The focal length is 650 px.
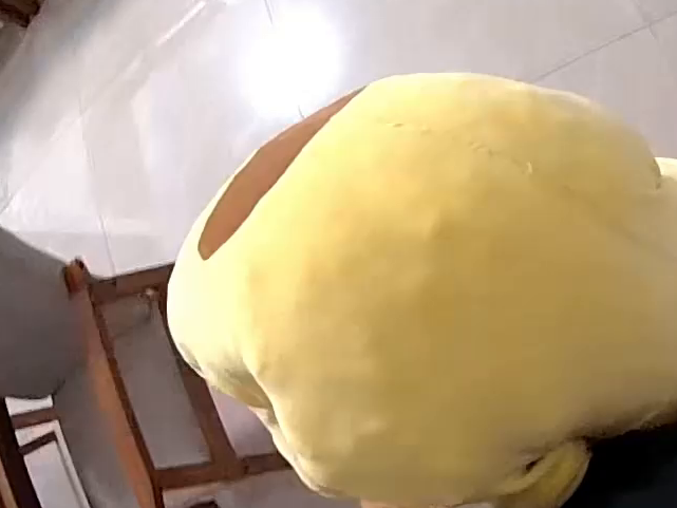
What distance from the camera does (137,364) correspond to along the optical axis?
1.077 metres

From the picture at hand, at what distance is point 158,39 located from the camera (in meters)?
2.051

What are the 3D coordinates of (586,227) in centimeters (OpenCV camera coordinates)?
(14.1, -1.6, 35.3)

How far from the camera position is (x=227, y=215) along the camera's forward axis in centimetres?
42.0

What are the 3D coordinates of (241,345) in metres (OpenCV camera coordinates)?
(-0.057, 0.049, 0.368)

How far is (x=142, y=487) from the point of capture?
993 millimetres

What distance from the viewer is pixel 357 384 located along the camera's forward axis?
0.330 meters

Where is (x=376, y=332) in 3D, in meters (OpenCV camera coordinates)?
(0.019, 0.039, 0.326)

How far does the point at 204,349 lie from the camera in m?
0.424

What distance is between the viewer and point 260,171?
42.6cm

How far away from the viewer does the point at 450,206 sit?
33.5 centimetres

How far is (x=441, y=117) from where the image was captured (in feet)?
1.224
